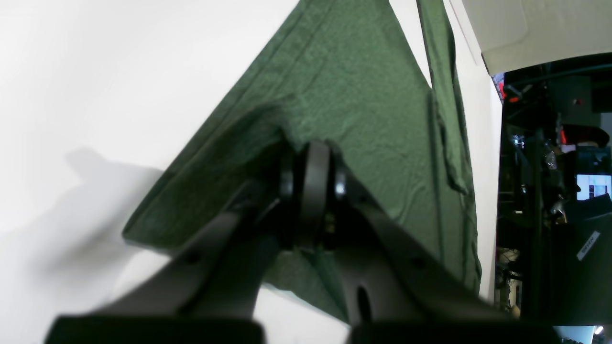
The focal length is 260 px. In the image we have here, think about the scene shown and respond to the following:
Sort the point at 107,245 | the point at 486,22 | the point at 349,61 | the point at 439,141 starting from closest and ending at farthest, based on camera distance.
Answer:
the point at 107,245
the point at 349,61
the point at 439,141
the point at 486,22

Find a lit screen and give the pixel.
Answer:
(592,187)

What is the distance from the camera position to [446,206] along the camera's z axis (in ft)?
1.501

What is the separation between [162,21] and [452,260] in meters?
0.517

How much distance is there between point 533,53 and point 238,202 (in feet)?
2.970

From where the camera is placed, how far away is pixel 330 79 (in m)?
0.262

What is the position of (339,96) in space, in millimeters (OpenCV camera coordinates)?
(30, -82, 272)

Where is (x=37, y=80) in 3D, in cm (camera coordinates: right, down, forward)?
(-12.8, -4.4, 11.9)

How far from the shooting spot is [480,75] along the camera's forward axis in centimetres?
67.0

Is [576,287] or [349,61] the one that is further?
[576,287]

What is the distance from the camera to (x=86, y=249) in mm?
129

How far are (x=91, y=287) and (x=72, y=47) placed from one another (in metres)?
0.122

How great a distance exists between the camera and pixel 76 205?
0.127m

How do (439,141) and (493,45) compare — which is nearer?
(439,141)

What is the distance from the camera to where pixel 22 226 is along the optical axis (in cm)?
11.4

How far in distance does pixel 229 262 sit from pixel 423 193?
0.387 metres

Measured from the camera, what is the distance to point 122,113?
5.58 inches

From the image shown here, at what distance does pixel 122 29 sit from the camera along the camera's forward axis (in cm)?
14.3
